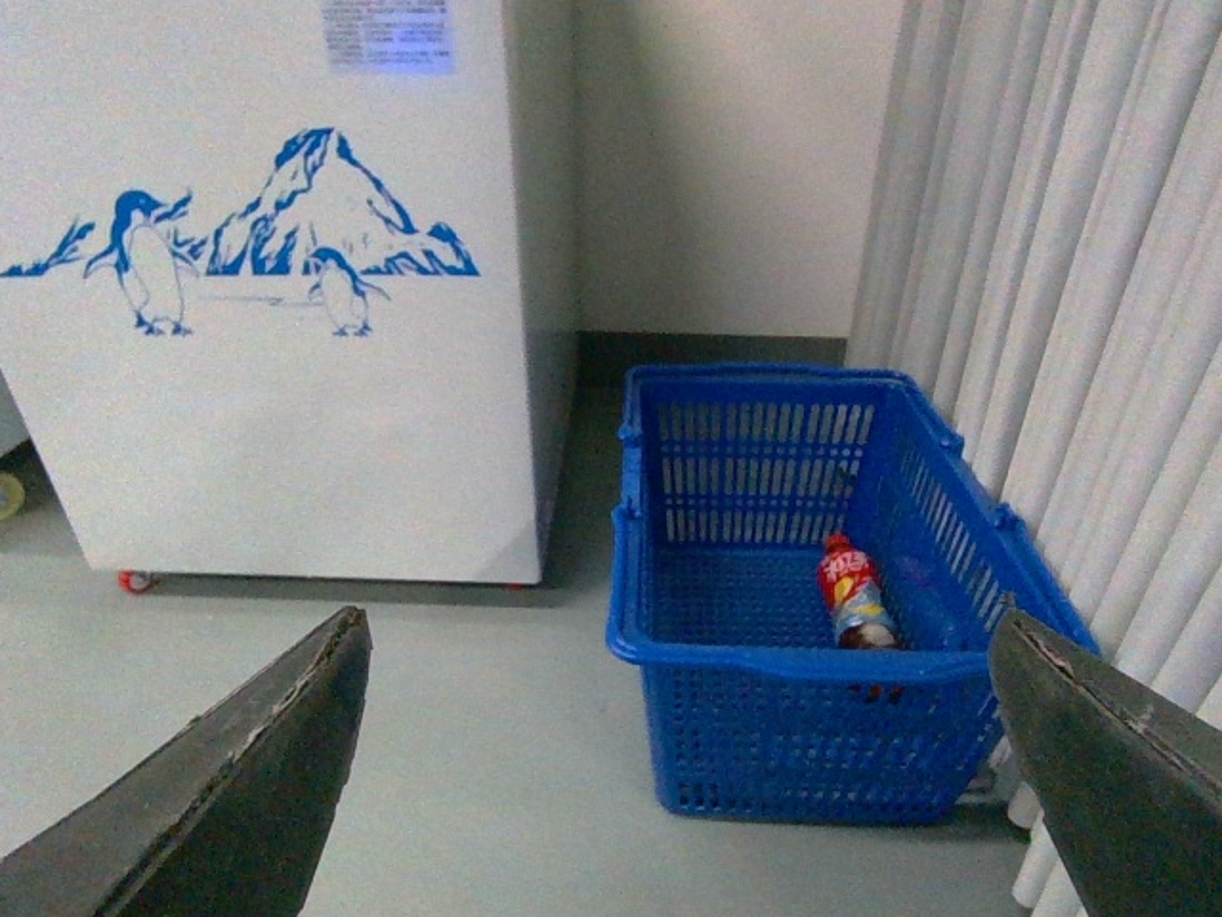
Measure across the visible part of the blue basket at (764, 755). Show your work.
Physical span ≈ 34.1 cm
Edges: (612, 585), (1073, 607)
Span in the image = √((1073 − 612)² + (607 − 585)²) = 462 px
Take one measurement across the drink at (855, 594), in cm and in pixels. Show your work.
Physical span ≈ 6.1 cm
Edges: (827, 604), (879, 586)
Span in the image = √((879 − 827)² + (604 − 586)²) = 55 px
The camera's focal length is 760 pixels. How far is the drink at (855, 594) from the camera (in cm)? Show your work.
Distance = focal length × physical span ÷ span in the image = 760 × 6.1 ÷ 55 = 84.3 cm
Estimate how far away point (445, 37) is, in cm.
59.6
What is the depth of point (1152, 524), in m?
0.479
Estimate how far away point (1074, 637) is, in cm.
52.5
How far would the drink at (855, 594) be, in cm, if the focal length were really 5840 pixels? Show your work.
Distance = focal length × physical span ÷ span in the image = 5840 × 6.1 ÷ 55 = 647.7 cm
